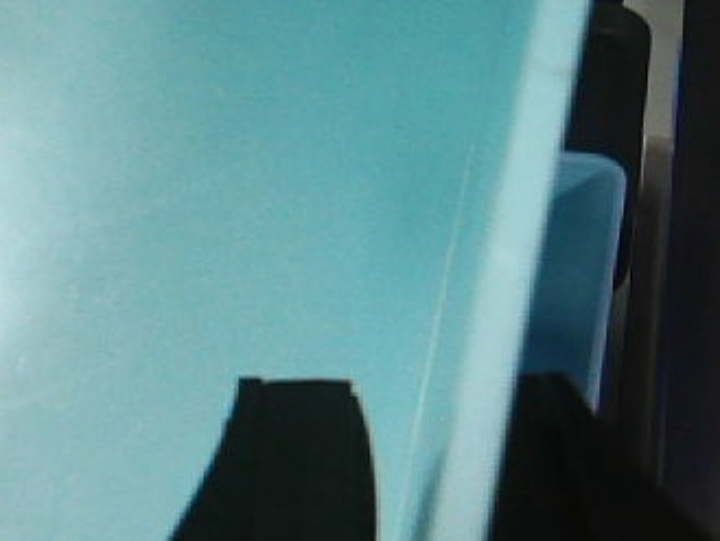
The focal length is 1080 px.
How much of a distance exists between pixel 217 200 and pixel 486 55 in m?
0.056

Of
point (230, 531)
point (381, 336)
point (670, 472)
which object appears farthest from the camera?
point (670, 472)

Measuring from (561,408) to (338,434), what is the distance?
0.021 metres

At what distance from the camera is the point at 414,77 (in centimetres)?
19.9

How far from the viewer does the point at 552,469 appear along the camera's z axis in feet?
0.307

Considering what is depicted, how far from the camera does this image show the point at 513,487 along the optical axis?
0.094 metres

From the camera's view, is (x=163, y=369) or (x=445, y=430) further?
(x=163, y=369)

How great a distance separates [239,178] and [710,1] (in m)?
0.498

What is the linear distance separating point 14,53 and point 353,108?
6.3cm

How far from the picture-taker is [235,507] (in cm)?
8.8

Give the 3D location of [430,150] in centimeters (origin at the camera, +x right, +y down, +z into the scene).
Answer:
(1.3, -2.2, 19.5)

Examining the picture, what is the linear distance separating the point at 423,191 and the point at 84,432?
0.232 ft

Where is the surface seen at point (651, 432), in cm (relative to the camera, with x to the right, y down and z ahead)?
(11.2, 6.2, 42.3)

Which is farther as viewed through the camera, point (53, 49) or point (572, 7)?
point (53, 49)

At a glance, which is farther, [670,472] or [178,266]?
[670,472]

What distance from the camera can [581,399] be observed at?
0.106m

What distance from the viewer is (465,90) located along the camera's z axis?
196mm

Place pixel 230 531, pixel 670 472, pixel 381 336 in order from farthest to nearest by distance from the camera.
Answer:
pixel 670 472 → pixel 381 336 → pixel 230 531

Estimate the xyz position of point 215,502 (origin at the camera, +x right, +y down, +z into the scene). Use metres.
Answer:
(-0.011, 0.018, 0.089)

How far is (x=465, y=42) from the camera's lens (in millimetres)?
198

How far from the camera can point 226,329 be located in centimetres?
19.1

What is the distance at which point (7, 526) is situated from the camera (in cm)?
18.6

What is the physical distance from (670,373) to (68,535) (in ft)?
0.999
